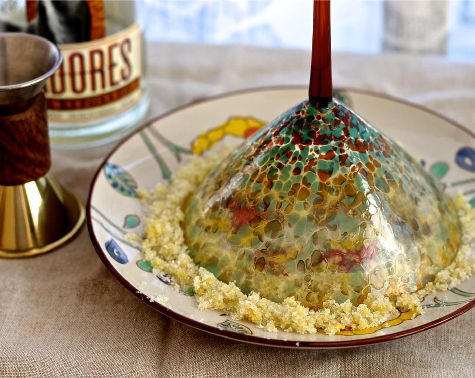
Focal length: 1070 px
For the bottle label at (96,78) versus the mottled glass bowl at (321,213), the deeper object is the bottle label.
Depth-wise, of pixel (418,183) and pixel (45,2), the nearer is pixel (418,183).
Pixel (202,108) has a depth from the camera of 22.0 inches.
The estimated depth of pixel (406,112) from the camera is 21.8 inches.
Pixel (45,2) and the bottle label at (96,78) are 1.9 inches apart.
